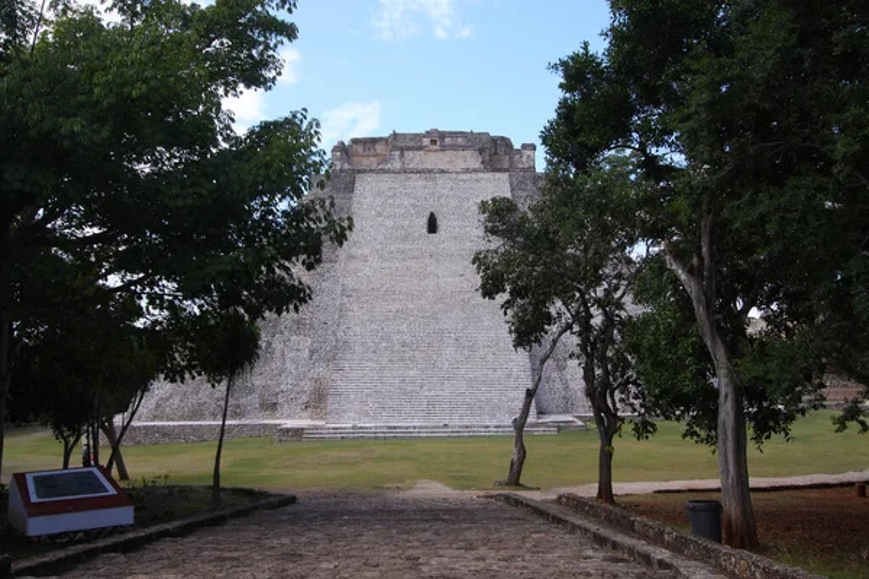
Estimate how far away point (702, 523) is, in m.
6.949
